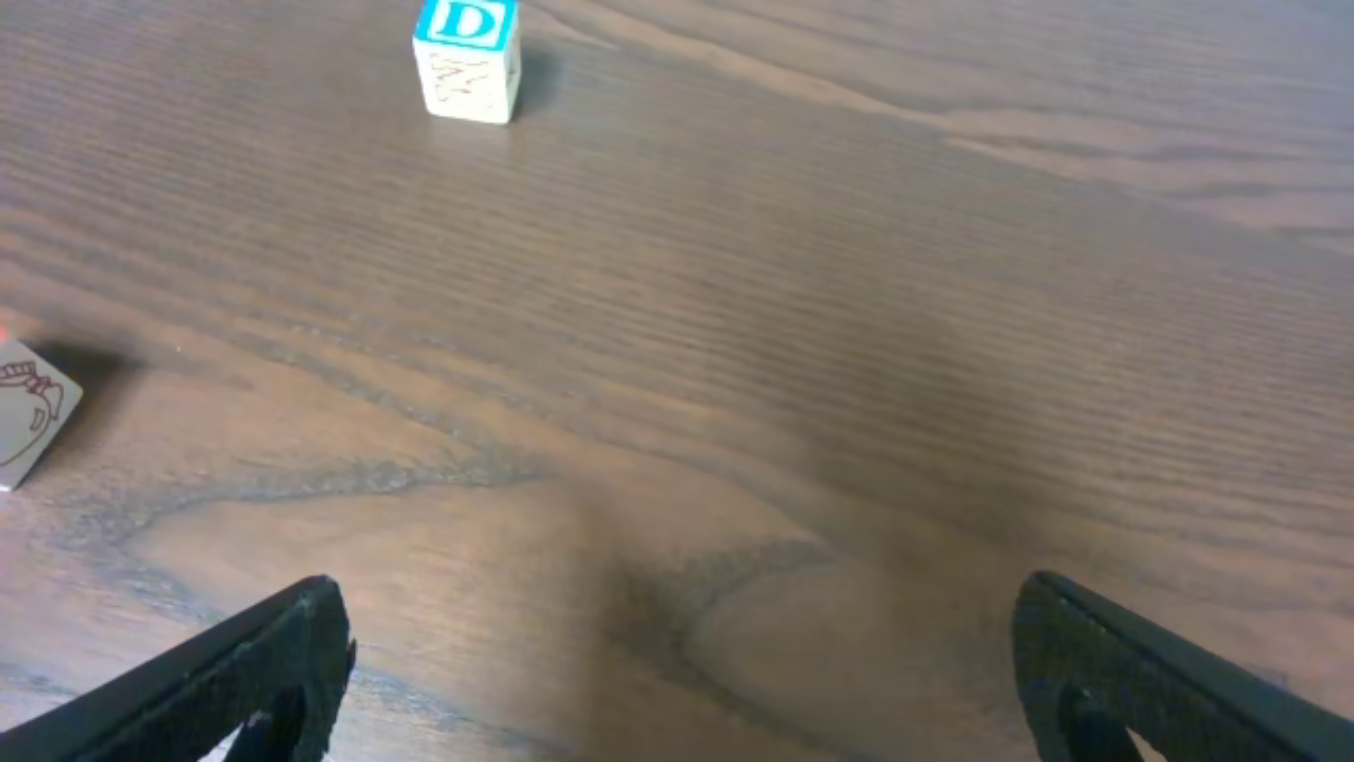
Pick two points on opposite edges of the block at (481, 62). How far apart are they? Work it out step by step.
Actual size ≈ 3.3 cm
Endpoints: (417, 62), (519, 62)
Apparent size = 519 − 417 = 102 px
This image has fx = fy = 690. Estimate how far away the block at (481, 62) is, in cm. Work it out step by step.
Distance from the camera = focal length × actual size / apparent size = 690 × 3.3 / 102 = 22.3 cm
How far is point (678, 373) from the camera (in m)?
0.210
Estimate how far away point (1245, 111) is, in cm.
31.8
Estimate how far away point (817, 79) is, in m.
0.286
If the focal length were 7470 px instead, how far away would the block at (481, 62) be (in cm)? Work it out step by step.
Distance from the camera = focal length × actual size / apparent size = 7470 × 3.3 / 102 = 241.7 cm
